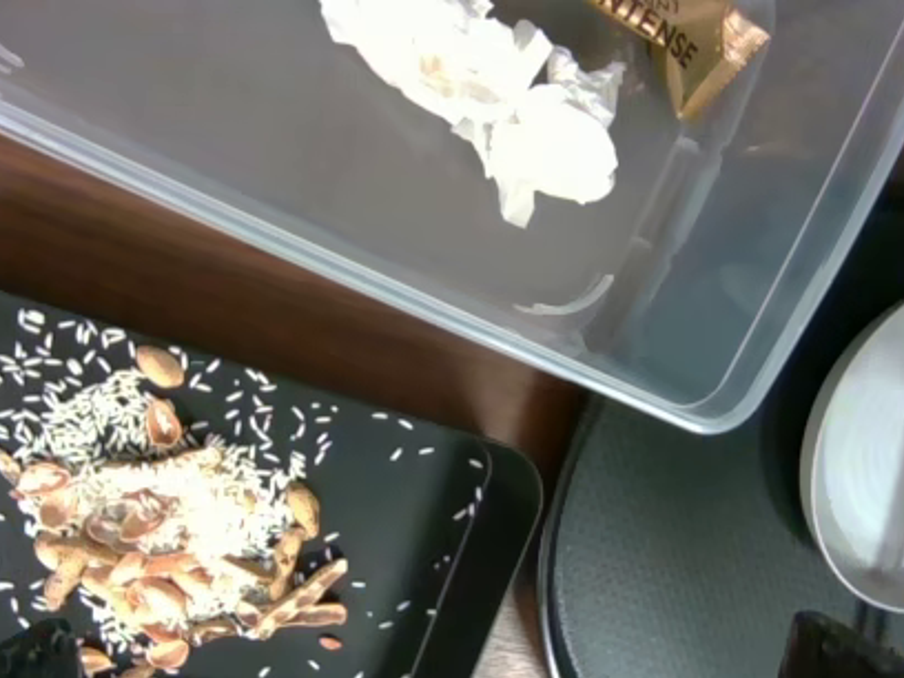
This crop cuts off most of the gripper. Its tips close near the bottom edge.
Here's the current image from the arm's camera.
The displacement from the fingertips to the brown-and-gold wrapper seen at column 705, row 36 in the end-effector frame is 105 millimeters right, 77 millimeters up and 244 millimeters forward.
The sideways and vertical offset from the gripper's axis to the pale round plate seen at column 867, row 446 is 227 millimeters right and 116 millimeters down.
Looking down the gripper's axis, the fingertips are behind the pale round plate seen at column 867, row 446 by 258 millimeters.
